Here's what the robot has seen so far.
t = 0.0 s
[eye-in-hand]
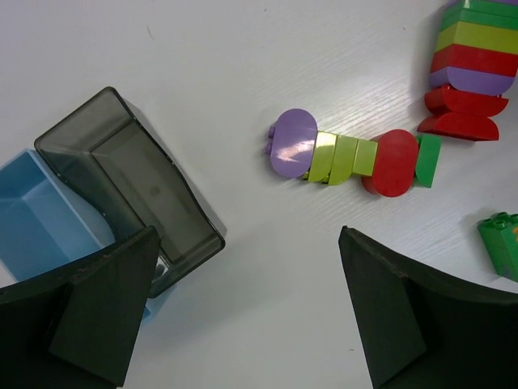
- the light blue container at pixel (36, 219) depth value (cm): 31.2
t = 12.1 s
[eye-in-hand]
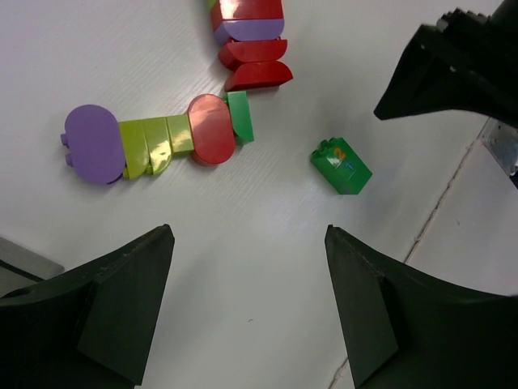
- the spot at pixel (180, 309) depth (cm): 30.5
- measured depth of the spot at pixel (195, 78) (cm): 31.1
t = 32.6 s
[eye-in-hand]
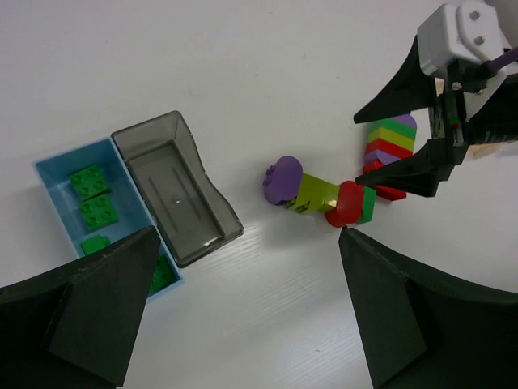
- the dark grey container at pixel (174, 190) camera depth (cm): 39.7
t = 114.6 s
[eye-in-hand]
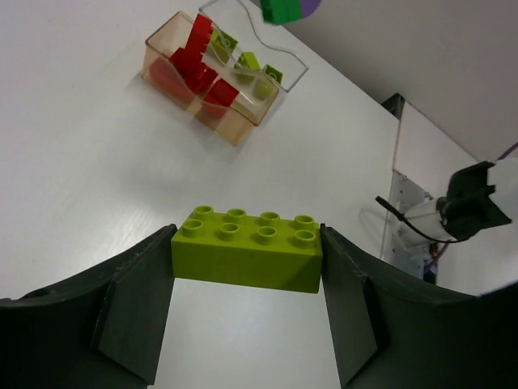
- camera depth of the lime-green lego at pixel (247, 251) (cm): 13.0
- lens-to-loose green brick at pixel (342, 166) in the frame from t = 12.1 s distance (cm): 33.9
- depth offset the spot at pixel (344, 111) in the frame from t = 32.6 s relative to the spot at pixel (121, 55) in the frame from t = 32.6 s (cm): 9.3
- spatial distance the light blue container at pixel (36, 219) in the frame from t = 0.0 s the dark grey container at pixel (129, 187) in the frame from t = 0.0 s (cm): 9.7
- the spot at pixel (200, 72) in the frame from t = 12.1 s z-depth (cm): 31.3
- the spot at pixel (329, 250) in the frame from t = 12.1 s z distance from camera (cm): 14.6
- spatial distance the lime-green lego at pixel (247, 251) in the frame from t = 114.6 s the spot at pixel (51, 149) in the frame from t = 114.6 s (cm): 30.2
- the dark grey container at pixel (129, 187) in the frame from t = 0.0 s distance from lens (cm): 31.8
